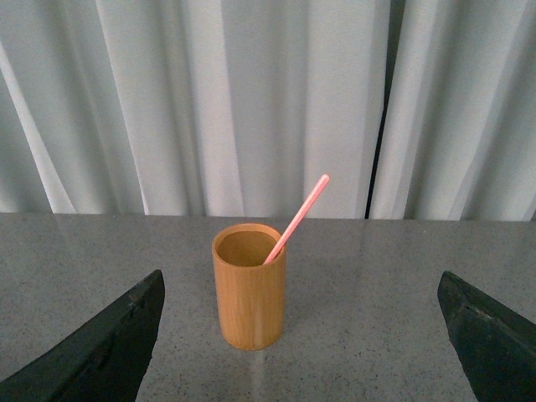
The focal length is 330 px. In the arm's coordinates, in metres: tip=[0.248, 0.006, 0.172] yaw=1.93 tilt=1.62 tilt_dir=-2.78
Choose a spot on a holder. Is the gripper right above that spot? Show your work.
Holder: at (249, 287)
Going straight down, the gripper lands: below the image
Gap right in the image ≈ -0.032 m
Gap up in the image ≈ 0.183 m
Image right, in the arm's axes = (cos(yaw), sin(yaw)) = (cos(1.93), sin(1.93)) = (-0.352, 0.936)
Image up, in the arm's axes = (-sin(yaw), cos(yaw)) = (-0.936, -0.352)
Move = gap right · image right + gap up · image up = -0.032 · (-0.352, 0.936) + 0.183 · (-0.936, -0.352) = (-0.160, -0.094) m
Target = tip + move = (0.248, 0.006) + (-0.160, -0.094) = (0.088, -0.088) m
Length of the move = √((-0.160)² + (-0.094)²) = 0.186 m
Lined up (within 0.02 m)? 0.186 ≥ 0.02, so no
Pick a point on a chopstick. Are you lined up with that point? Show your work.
Chopstick: at (297, 218)
Going straight down, the gripper lands: below the image
Gap right in the image ≈ 0.018 m
Gap up in the image ≈ 0.213 m
Image right, in the arm's axes = (cos(yaw), sin(yaw)) = (cos(1.93), sin(1.93)) = (-0.352, 0.936)
Image up, in the arm's axes = (-sin(yaw), cos(yaw)) = (-0.936, -0.352)
Move = gap right · image right + gap up · image up = 0.018 · (-0.352, 0.936) + 0.213 · (-0.936, -0.352) = (-0.206, -0.058) m
Target = tip + move = (0.248, 0.006) + (-0.206, -0.058) = (0.042, -0.052) m
Length of the move = √((-0.206)² + (-0.058)²) = 0.214 m
Lined up (within 0.02 m)? 0.214 ≥ 0.02, so no
